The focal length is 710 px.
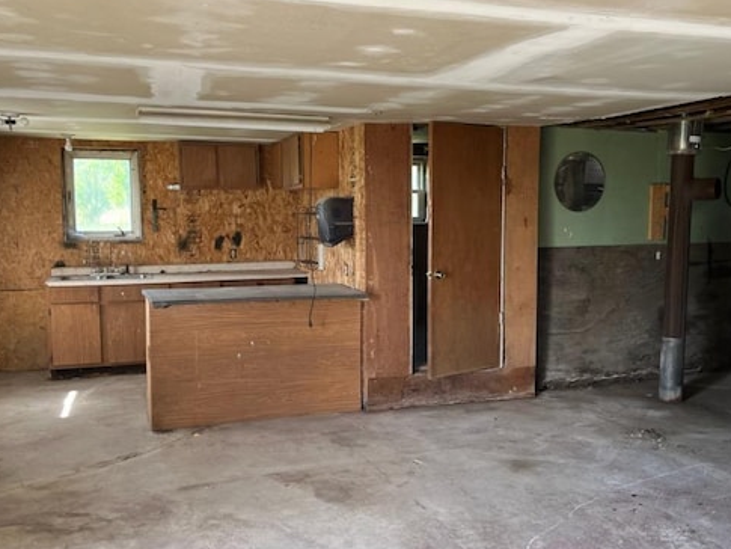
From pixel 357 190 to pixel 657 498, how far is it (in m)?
2.78

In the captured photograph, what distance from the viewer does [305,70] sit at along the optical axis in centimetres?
299

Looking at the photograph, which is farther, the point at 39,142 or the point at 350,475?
the point at 39,142

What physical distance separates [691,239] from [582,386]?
155 cm

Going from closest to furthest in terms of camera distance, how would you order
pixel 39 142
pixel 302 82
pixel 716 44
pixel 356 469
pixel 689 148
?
pixel 716 44
pixel 302 82
pixel 356 469
pixel 689 148
pixel 39 142

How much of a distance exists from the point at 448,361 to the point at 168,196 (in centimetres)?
329

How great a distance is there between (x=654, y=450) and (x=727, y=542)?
1144mm

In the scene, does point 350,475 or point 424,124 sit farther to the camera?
point 424,124

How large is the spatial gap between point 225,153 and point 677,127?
12.8 ft

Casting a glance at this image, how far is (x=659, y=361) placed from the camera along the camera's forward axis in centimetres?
569

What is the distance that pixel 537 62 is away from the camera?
9.08 ft

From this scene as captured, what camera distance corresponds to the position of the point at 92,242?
21.6ft

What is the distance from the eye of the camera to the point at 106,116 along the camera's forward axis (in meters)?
4.75

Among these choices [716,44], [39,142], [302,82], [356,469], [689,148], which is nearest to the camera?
[716,44]

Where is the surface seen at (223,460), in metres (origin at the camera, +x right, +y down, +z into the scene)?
(-0.80, 1.05, 4.05)

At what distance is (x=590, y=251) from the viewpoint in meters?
5.58

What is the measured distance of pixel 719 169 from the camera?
5.86m

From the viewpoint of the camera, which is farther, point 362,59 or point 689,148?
point 689,148

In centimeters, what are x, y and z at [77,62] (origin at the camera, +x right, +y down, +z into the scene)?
(-114, -84, 286)

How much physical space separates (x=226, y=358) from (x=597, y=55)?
10.00 ft

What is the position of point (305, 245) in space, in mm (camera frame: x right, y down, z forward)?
(-577, -284, 6865)

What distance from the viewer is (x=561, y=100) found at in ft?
12.5

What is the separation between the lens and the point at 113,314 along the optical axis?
20.1 ft
